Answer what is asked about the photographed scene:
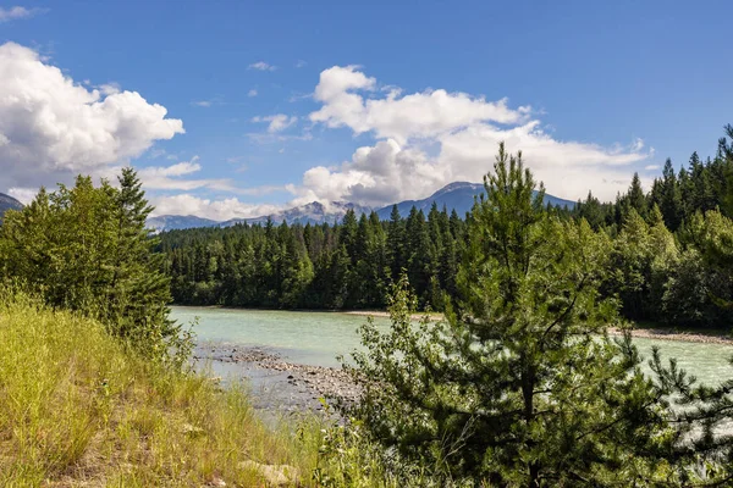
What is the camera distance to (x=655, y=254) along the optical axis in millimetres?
59062

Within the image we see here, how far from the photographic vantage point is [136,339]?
8656 mm

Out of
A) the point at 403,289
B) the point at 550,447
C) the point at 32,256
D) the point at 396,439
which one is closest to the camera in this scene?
the point at 550,447

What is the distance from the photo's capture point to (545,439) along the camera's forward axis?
6.54 metres

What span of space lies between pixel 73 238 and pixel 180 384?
1997cm

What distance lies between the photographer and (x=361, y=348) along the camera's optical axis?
36875 mm

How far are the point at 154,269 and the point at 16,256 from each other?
11.1m

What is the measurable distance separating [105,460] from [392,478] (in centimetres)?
256

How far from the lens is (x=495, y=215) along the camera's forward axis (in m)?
8.42

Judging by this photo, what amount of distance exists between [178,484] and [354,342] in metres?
40.0

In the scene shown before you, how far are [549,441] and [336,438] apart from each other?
3.98 meters

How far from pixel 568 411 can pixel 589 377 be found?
62cm

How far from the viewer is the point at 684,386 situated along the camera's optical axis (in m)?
5.37

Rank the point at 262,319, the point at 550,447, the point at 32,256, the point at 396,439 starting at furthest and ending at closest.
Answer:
1. the point at 262,319
2. the point at 32,256
3. the point at 396,439
4. the point at 550,447

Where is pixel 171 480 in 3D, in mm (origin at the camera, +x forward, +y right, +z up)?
(3818, -1650, -2002)

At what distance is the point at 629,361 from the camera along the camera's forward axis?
257 inches

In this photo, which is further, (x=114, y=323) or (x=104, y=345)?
(x=114, y=323)

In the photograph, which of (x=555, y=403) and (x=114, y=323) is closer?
(x=555, y=403)

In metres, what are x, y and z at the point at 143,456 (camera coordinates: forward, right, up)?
(4.12, -2.04, -1.95)

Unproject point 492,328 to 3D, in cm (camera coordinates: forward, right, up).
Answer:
(759, 213, -143)

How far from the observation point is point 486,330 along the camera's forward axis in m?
7.66

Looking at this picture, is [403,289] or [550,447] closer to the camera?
[550,447]

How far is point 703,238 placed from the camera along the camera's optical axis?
5.59 m
